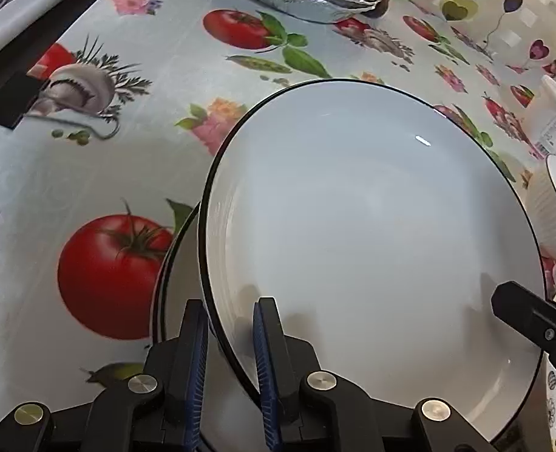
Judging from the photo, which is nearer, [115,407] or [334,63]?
[115,407]

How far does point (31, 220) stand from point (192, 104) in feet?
0.441

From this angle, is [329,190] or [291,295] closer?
[291,295]

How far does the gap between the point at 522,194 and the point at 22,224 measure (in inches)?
18.26

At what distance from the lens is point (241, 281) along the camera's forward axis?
0.133 metres

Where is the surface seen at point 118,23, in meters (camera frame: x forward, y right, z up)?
(0.263, -0.131, 0.173)

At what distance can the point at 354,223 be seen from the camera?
6.62 inches

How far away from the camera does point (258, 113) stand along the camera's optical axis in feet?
0.478

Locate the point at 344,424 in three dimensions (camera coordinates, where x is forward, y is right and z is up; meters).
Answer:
(0.066, 0.014, -0.039)

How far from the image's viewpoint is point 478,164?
18.5 cm

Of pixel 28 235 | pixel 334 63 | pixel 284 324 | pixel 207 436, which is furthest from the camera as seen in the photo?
pixel 334 63

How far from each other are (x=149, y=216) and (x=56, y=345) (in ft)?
0.279

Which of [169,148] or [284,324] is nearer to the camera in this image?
[284,324]

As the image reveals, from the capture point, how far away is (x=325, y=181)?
0.560 feet

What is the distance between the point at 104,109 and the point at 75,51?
0.071 metres

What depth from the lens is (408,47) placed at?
1.426ft

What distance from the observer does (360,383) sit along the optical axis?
13.6 cm

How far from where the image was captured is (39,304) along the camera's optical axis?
149mm

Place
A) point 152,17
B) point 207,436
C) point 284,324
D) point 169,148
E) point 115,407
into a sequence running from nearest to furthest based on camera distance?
point 115,407
point 207,436
point 284,324
point 169,148
point 152,17

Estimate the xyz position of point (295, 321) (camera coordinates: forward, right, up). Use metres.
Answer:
(0.139, 0.007, -0.036)

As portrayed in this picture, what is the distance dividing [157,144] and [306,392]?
0.184m

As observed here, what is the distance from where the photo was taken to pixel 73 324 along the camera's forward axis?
0.152 m

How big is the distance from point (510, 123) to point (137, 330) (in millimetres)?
539
